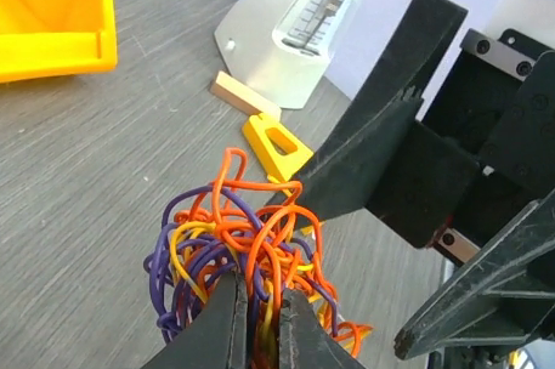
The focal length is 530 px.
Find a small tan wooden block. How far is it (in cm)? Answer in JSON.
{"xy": [245, 95], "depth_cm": 52.7}
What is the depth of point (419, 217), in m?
0.24
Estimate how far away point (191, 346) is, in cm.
9.5
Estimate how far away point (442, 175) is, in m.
0.23
